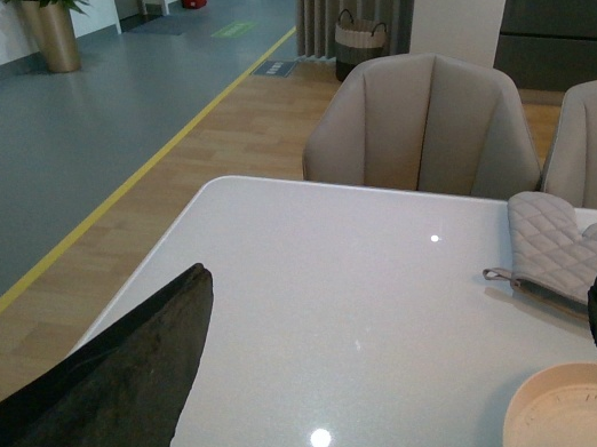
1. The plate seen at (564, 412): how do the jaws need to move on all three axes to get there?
right: 0.196 m / down: 0.345 m / forward: 0.197 m
